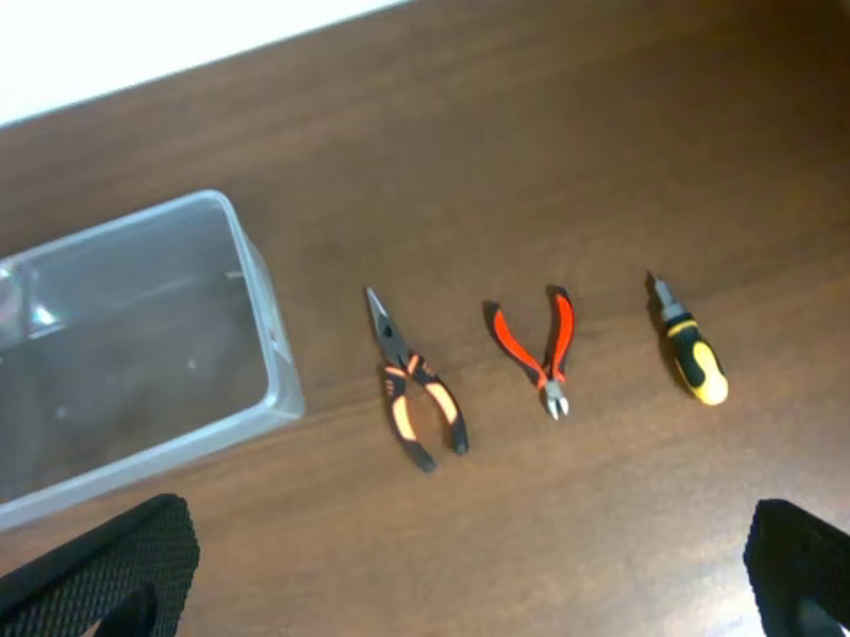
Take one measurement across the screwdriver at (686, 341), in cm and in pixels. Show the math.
True span ≈ 12.3 cm
Opposite edges: (653, 275), (718, 404)
Apparent span = sqrt((718 - 653)^2 + (404 - 275)^2) = 144 px
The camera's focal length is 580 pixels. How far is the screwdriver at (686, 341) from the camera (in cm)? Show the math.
Depth = focal length * true span / apparent span = 580 * 12.3 / 144 = 49.5 cm
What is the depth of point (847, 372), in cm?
47.7
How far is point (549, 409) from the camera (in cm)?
47.7
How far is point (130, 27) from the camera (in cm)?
55.8
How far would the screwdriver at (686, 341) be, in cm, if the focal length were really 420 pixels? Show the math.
Depth = focal length * true span / apparent span = 420 * 12.3 / 144 = 35.9 cm
